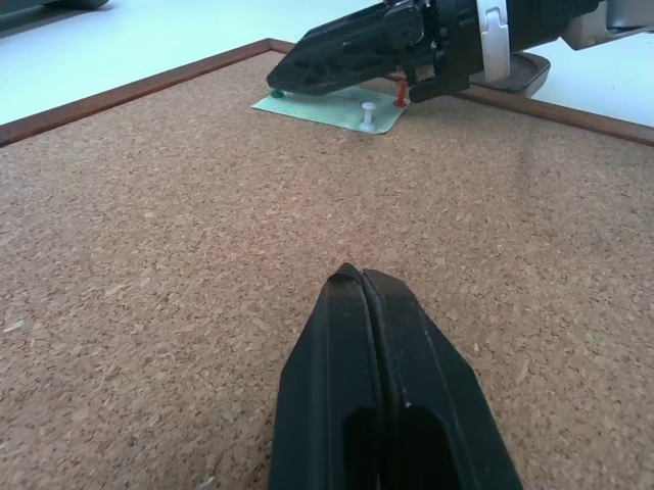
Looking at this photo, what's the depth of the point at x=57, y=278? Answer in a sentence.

Looking through the camera, the point at x=57, y=278 is about 12.1 cm away.

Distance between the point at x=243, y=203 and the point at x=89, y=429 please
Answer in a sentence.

The distance separating the point at x=243, y=203 and the point at x=89, y=429 is roughly 8.7 cm.

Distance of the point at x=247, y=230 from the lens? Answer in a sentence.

Measured from the camera, the point at x=247, y=230 is 13.9 cm away.

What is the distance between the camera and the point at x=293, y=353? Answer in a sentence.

The camera is separated from the point at x=293, y=353 by 7.8 cm.

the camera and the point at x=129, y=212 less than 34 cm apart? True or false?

True

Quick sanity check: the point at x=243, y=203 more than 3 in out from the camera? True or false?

True

